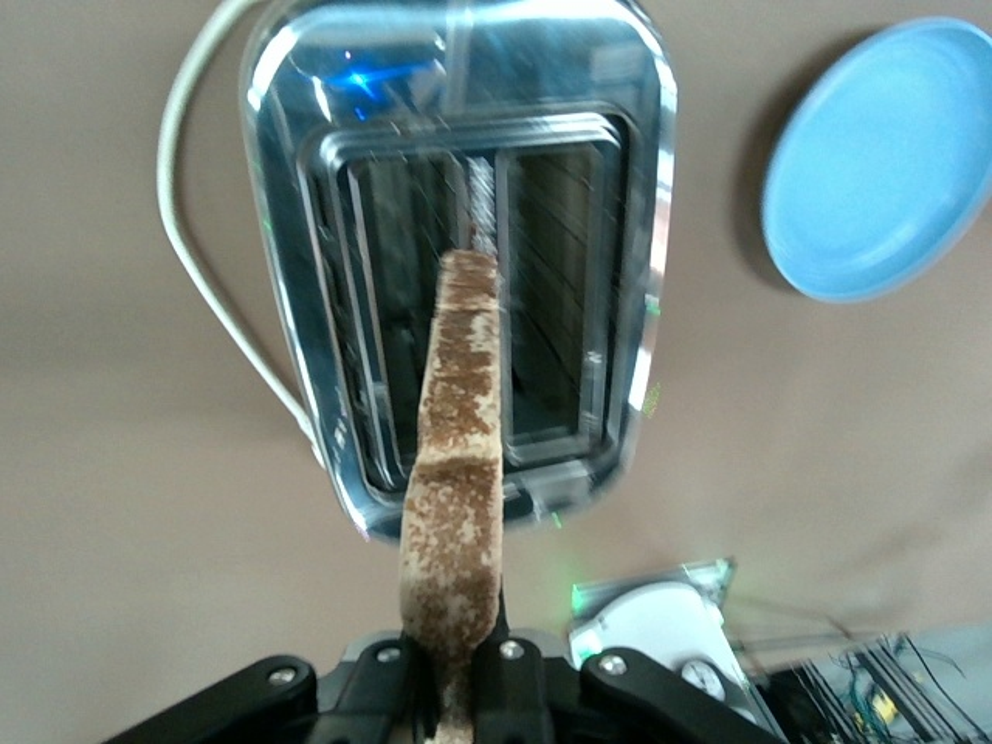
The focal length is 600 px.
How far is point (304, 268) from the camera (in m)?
0.214
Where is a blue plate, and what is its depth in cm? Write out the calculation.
Position in the image: (879, 171)
Opposite edges: (877, 34), (877, 295)
Span in the image = 295 - 34 = 261 px
Actual span: about 19.8 cm
Depth = focal length * actual span / span in the image = 600 * 19.8 / 261 = 45.5 cm
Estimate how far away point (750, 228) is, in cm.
46.1
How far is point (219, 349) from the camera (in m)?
0.411
